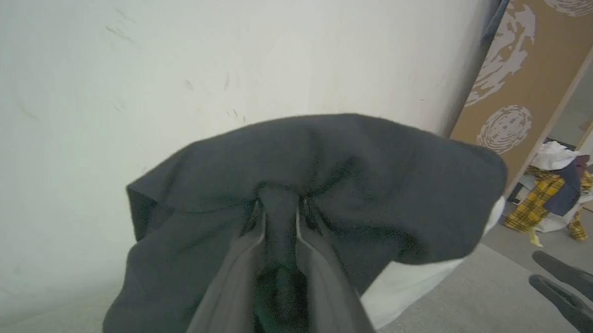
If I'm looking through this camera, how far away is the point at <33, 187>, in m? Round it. 0.30 m.
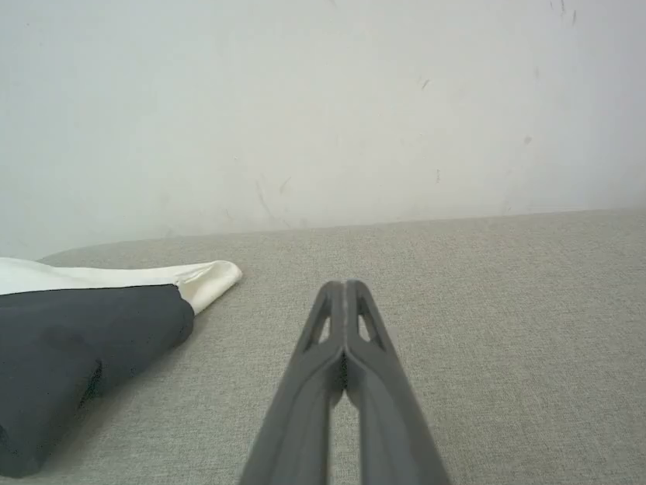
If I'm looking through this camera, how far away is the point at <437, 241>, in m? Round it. 0.38 m.
